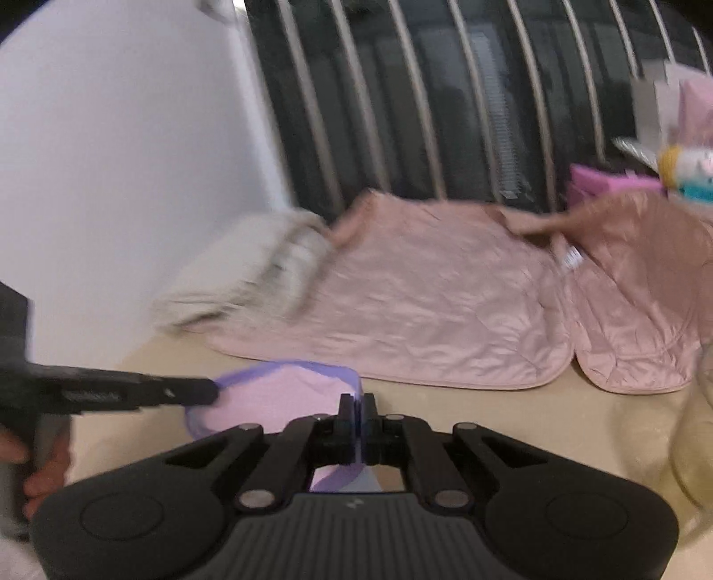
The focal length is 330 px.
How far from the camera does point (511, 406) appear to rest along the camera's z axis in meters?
0.251

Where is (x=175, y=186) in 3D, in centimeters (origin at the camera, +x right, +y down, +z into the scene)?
(-43.0, -32.5, 65.4)

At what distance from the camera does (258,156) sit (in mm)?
920

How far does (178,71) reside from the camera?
58.3cm

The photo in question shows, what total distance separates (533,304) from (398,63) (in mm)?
653

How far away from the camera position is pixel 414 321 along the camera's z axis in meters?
0.396

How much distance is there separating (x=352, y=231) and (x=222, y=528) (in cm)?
75.8

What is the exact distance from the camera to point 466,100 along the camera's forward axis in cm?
60.3

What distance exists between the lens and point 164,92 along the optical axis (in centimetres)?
56.6

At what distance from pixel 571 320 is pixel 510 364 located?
7.7 centimetres

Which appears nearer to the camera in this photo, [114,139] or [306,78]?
[114,139]

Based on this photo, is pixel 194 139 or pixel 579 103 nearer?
pixel 579 103

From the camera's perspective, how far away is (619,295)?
1.058ft

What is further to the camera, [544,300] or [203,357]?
[203,357]

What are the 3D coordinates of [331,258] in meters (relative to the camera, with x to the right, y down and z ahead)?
(-0.053, -0.136, 0.681)

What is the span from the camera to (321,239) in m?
0.649

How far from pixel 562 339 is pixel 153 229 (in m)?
0.760

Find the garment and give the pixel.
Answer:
[276, 396]
